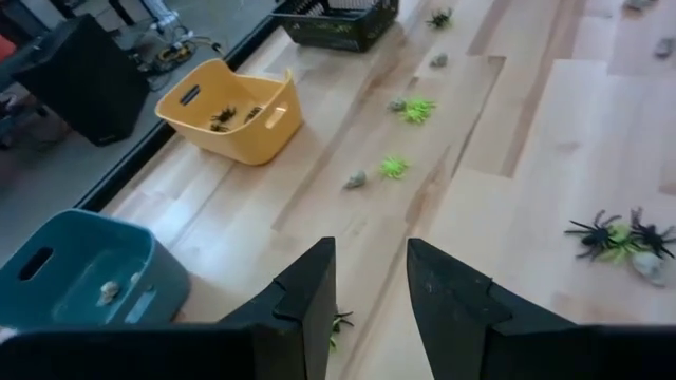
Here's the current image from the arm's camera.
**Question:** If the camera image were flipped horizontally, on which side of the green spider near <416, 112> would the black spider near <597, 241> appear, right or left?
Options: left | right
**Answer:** left

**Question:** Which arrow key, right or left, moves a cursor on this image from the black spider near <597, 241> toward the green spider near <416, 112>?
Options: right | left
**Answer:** left

